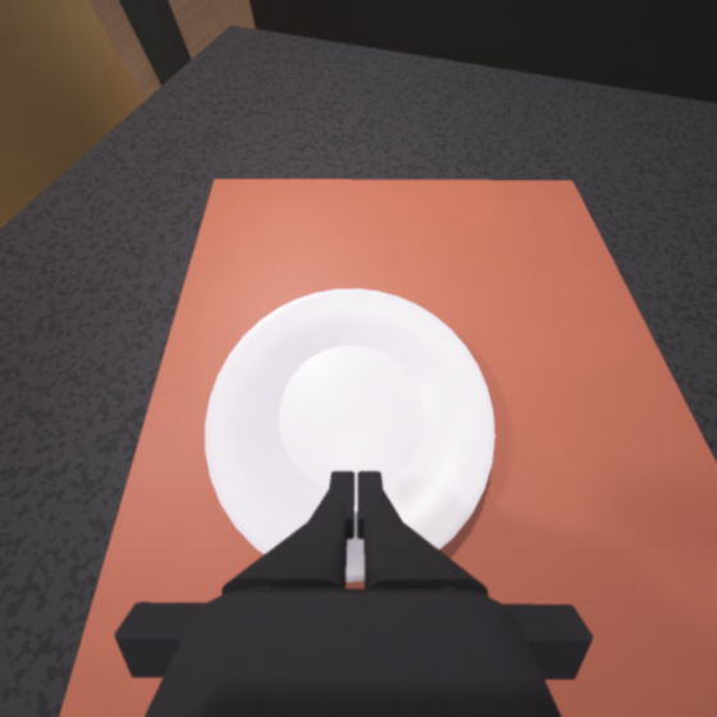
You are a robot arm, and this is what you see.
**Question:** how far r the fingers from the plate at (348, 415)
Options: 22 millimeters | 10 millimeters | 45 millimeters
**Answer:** 45 millimeters

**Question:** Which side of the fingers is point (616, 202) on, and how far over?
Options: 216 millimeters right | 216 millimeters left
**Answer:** 216 millimeters right

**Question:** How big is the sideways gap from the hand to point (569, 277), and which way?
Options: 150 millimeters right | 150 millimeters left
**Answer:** 150 millimeters right

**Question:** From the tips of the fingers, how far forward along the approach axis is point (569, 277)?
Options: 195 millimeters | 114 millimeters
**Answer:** 114 millimeters

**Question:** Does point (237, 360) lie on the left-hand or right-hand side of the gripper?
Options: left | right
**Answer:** left

